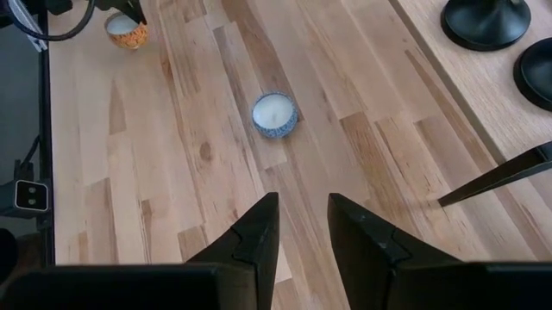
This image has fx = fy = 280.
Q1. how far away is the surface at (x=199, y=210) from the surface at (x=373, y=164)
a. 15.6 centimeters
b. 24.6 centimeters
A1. b

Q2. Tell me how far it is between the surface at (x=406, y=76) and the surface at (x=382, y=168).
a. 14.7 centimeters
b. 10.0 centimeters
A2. a

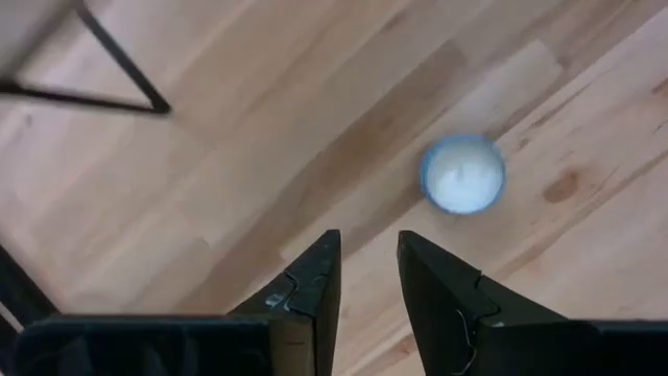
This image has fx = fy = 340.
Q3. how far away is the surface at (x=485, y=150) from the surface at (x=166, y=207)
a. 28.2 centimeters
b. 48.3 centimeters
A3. a

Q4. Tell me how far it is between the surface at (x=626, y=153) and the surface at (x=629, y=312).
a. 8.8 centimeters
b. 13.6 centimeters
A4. b

